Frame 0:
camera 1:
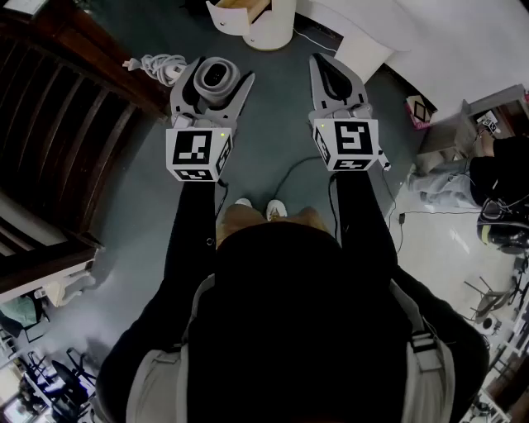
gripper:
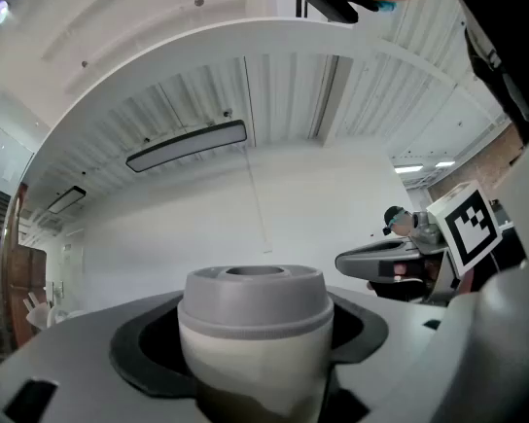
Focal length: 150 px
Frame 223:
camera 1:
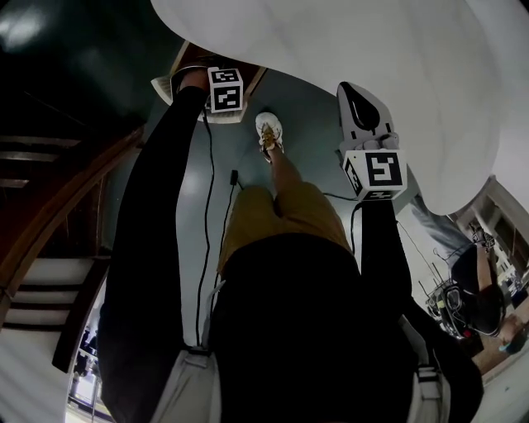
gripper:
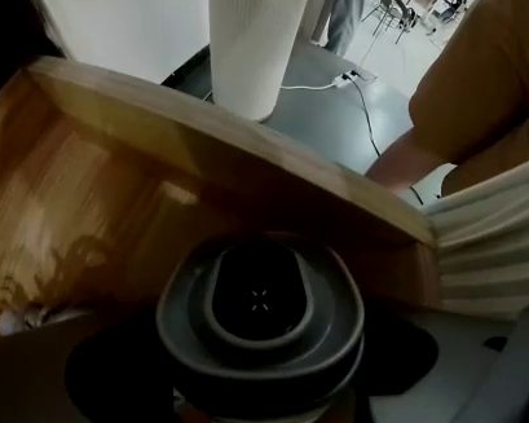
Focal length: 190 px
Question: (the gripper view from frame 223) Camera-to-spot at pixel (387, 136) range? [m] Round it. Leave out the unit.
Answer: 0.8

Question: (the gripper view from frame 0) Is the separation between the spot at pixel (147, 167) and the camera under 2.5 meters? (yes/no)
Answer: Yes

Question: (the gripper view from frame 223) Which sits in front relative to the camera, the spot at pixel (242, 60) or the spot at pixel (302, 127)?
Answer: spot at pixel (242, 60)

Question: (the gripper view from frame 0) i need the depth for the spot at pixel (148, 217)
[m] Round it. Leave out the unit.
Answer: 1.4

